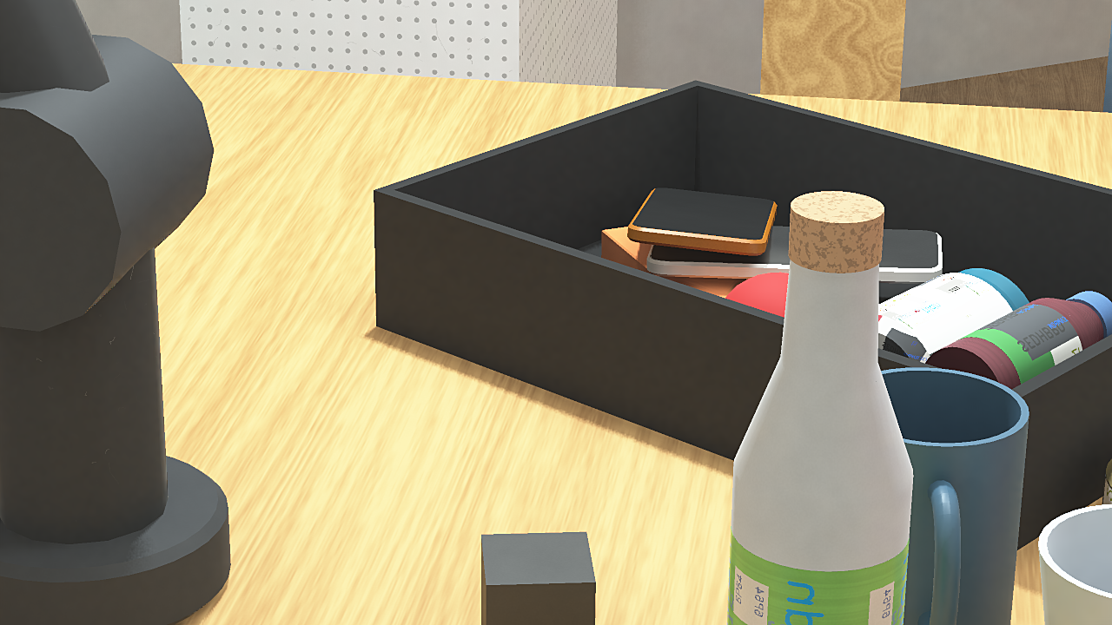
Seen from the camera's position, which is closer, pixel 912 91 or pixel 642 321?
pixel 642 321

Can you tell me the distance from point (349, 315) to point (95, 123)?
1.296ft

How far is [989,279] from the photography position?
1.209m

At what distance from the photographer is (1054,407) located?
42.55 inches

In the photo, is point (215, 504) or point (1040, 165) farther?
point (1040, 165)

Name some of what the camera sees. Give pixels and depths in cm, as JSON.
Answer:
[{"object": "phone", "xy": [704, 221], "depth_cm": 131.4}]

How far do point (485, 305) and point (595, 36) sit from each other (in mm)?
1743

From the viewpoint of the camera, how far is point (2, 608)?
1001 mm

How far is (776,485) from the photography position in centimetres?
82.5

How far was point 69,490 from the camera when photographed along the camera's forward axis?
3.292 ft

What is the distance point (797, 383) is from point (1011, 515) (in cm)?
19.5

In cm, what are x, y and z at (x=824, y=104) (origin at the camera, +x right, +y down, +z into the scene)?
(17.7, -13.7, 167.1)

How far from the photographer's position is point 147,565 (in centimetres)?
100.2

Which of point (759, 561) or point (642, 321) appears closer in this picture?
point (759, 561)

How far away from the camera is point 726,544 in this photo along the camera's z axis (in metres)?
1.093

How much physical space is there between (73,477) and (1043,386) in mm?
404

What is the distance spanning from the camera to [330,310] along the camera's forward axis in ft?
4.376

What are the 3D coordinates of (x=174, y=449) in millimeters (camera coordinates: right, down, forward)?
(-177, 64, 1176)
